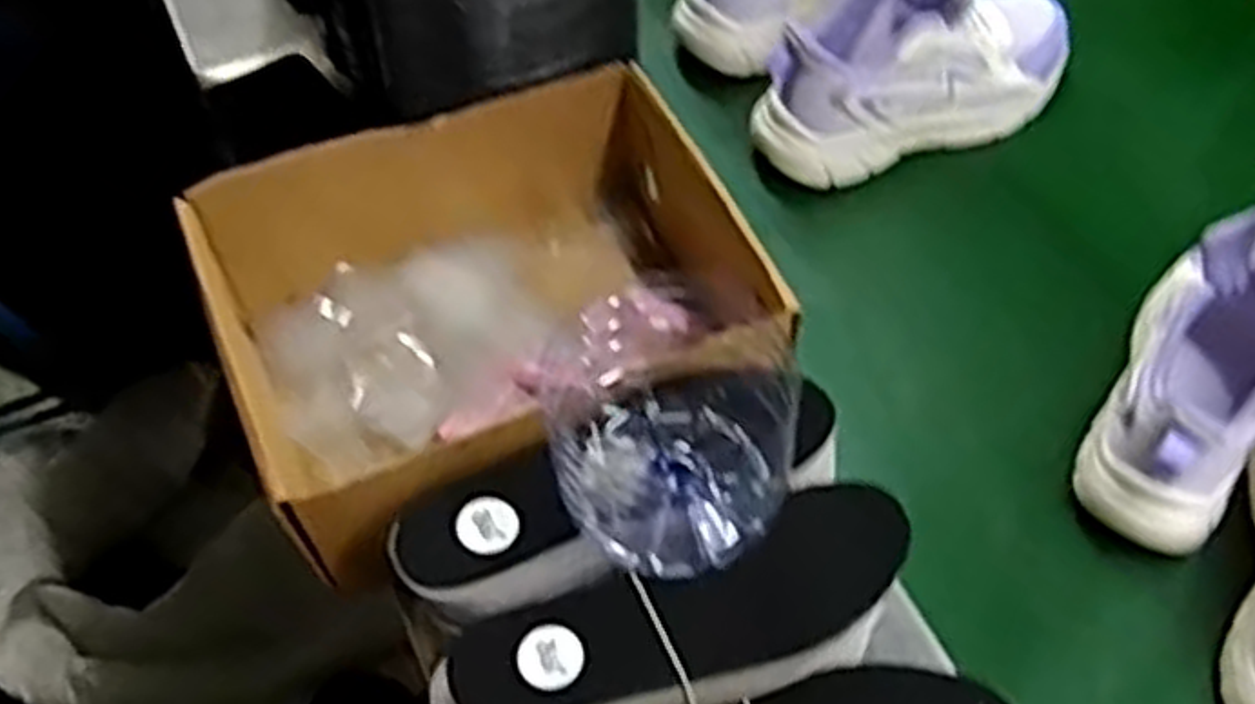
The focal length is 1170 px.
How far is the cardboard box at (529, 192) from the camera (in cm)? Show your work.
Opposite edges: (237, 416), (691, 136)
Real span ~ 29.7 cm
Apparent span = sqrt((691 - 237)**2 + (416 - 136)**2) = 533 px
Depth = focal length * real span / apparent span = 1170 * 29.7 / 533 = 65.2 cm
